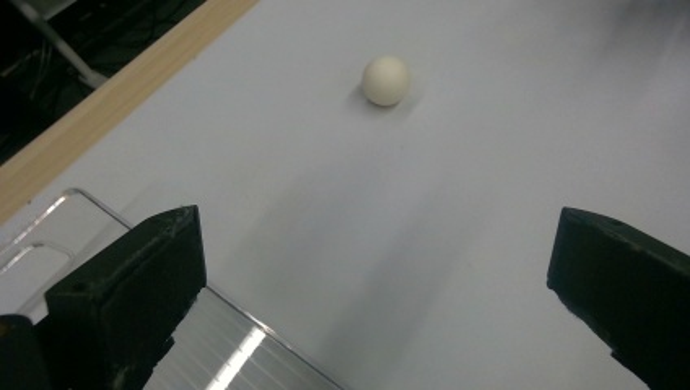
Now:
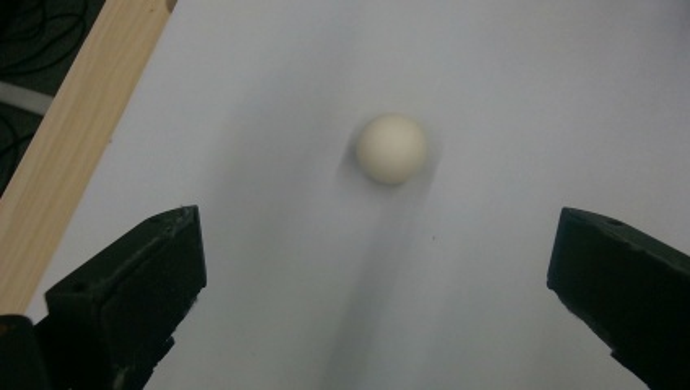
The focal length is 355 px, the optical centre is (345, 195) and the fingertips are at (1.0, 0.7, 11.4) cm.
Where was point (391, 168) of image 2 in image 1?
[381, 88]
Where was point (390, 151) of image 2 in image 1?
[384, 78]
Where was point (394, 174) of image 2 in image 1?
[382, 94]
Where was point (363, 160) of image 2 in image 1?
[364, 87]
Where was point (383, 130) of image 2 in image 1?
[379, 64]
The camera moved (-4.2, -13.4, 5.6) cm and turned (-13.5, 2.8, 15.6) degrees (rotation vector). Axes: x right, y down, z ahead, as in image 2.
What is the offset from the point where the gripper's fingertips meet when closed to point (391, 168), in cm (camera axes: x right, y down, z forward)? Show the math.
Same point in image 1: (381, 88)
Lens distortion: small
With the camera's turn undone = (381, 88) rotated by (13.5, -2.8, -15.6) degrees = (321, -15)
Parallax in y = -15 - 168 = -183 px
Pixels from centre = -15 - 195 = -210 px
Depth = (focal length * move down - pixels from centre * move ahead) / parallax = (355 * (-13.4) - (-210) * 5.6) / (-183) = (-4757 - (-1176)) / (-183) = -3581 / (-183) = 19.6 cm
Right of the camera = (x - centre x) * depth / focal length = (391 - 345) * 19.6 / 355 = 2.5 cm
Down from the camera = (y - centre y) * depth / focal length = (168 - 195) * 19.6 / 355 = -1.5 cm
From the fingertips = (right, down, depth) - fingertips = (2.5, -1.5, 19.6) - (1.0, 0.7, 11.4) = (1.5, -2.2, 8.2) cm
Between the fingers? no
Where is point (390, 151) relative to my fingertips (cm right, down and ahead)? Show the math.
Same point in image 1: (384, 78)
Lens distortion: small
With the camera's turn undone = (384, 78) rotated by (13.5, -2.8, -15.6) degrees = (321, -28)
Parallax in y = -28 - 151 = -179 px
Pixels from centre = -28 - 195 = -223 px
Depth = (focal length * move down - pixels from centre * move ahead) / parallax = (355 * (-13.4) - (-223) * 5.6) / (-179) = (-4757 - (-1248.8)) / (-179) = -3508.2 / (-179) = 19.6 cm
Right of the camera = (x - centre x) * depth / focal length = (390 - 345) * 19.6 / 355 = 2.5 cm
Down from the camera = (y - centre y) * depth / focal length = (151 - 195) * 19.6 / 355 = -2.4 cm
From the fingertips = (right, down, depth) - fingertips = (2.5, -2.4, 19.6) - (1.0, 0.7, 11.4) = (1.5, -3.1, 8.2) cm
Between the fingers? no
